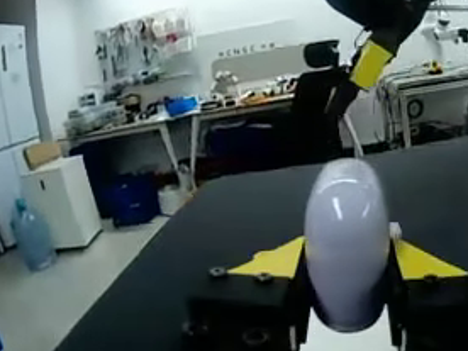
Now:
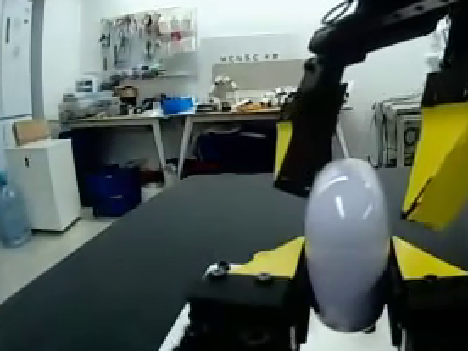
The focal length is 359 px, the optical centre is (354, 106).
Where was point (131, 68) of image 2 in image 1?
[131, 76]
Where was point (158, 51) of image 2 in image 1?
[156, 55]
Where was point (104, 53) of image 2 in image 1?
[102, 65]
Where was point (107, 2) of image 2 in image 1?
[99, 14]
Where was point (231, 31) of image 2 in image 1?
[226, 26]
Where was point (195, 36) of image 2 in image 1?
[191, 35]
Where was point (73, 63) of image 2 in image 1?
[73, 79]
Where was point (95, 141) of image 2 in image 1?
[106, 153]
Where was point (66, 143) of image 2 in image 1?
[78, 159]
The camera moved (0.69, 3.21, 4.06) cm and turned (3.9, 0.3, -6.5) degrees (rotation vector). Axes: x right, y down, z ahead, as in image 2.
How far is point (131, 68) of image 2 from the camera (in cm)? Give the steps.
In image 1: (131, 76)
Lens distortion: too large to triangulate
Depth ≈ 300.4 cm
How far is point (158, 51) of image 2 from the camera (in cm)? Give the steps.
In image 1: (156, 55)
Lens distortion: too large to triangulate
Depth ≈ 300.8 cm
